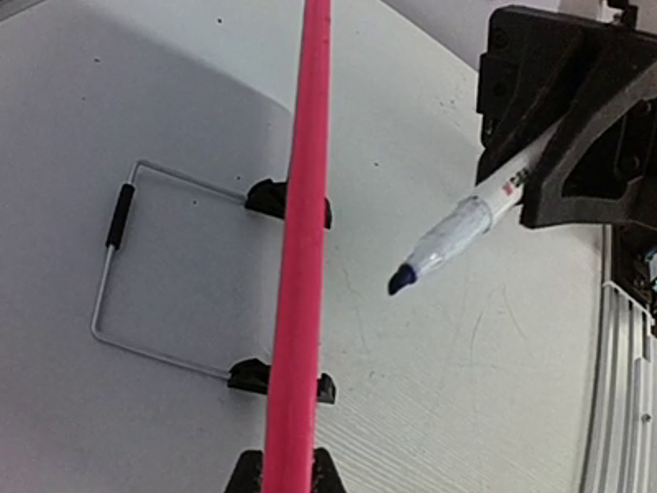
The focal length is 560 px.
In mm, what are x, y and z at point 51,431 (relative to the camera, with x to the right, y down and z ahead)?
(-164, 116, 299)

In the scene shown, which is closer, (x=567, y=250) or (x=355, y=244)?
(x=355, y=244)

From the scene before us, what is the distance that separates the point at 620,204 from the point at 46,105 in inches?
16.79

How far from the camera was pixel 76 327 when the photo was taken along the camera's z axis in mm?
341

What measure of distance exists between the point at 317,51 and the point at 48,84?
1.368 ft

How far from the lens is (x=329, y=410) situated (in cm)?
39.6

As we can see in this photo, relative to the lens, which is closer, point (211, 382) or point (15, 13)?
point (211, 382)

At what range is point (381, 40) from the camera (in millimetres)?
722

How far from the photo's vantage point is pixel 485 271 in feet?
1.841

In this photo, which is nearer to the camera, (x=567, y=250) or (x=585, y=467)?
(x=585, y=467)

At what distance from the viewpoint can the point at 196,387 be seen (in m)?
0.361

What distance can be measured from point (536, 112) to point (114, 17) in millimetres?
492

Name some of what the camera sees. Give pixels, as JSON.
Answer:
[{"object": "wire stand", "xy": [133, 276]}]

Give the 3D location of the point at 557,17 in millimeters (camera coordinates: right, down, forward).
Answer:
(89, -84, 188)

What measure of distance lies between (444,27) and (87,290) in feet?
2.240

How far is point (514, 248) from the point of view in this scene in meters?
0.608

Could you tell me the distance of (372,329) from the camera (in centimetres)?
45.4

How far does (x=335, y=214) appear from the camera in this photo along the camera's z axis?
19.88 inches
